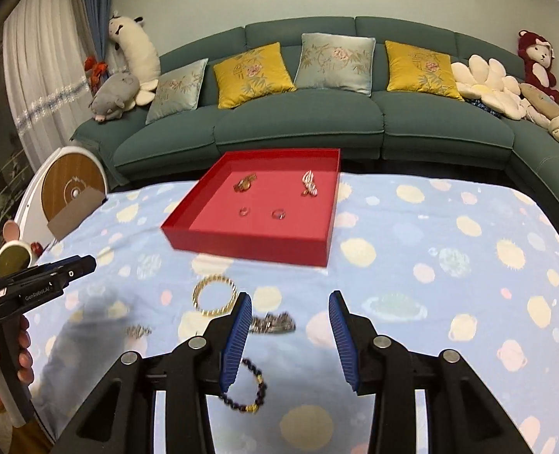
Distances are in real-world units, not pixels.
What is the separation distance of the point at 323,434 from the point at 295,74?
1.440 metres

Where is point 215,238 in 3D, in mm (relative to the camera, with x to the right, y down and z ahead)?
(-83, 15, 302)

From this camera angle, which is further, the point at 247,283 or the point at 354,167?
the point at 354,167

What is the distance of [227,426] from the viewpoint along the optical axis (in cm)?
16.0

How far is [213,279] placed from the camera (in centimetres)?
29.8

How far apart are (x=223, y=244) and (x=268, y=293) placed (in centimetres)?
8.7

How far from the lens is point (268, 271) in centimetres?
29.5

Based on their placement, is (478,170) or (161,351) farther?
(478,170)

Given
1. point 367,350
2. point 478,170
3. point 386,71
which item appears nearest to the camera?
point 367,350

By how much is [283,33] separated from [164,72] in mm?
945

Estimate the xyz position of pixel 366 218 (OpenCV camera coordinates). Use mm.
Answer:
(129, -13, 338)

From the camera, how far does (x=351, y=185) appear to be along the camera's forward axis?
408 millimetres

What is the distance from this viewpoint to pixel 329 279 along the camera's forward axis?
0.272 meters

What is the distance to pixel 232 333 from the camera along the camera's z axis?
82 mm

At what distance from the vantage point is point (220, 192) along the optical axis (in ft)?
1.508

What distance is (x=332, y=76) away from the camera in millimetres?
1034

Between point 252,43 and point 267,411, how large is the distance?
5.663 feet

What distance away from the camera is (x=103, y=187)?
1114 mm

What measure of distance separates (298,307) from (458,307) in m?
0.190

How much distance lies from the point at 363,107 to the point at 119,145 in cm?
133.7

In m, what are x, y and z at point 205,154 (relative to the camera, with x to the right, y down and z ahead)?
(-0.336, -0.330, 1.009)

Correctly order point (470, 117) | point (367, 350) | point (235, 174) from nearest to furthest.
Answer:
point (367, 350)
point (235, 174)
point (470, 117)
